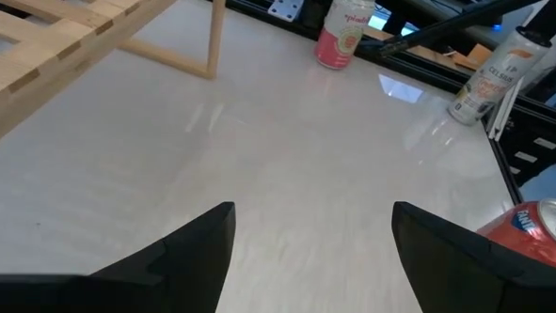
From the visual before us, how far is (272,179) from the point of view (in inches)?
13.30

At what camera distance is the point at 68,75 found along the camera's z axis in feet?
0.489

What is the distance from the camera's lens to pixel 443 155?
45.2cm

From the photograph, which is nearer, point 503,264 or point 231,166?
point 503,264

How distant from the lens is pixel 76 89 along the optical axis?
0.350 metres

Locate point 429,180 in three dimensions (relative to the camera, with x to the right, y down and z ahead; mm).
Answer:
(205, 33, 405)

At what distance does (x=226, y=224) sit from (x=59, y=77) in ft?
0.378

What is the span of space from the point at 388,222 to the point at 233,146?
197 mm

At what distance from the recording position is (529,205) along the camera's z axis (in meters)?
0.240

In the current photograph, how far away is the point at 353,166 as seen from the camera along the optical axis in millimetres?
385

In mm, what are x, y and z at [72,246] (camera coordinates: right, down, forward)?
(-163, 72, 243)

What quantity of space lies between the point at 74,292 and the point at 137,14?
0.627 feet

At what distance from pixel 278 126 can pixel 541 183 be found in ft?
7.647

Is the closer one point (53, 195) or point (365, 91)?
point (53, 195)

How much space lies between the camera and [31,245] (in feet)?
0.775

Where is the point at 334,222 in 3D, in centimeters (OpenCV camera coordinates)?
(6.1, 7.0, 32.3)

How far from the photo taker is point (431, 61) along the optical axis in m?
0.622

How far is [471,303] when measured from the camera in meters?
0.065

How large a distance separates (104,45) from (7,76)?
0.180 ft

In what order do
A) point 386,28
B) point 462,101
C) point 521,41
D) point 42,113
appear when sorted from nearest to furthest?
point 42,113 → point 521,41 → point 462,101 → point 386,28

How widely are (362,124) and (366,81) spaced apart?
0.124m

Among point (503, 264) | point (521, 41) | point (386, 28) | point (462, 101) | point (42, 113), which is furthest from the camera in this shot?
point (386, 28)

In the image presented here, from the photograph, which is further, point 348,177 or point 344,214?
point 348,177
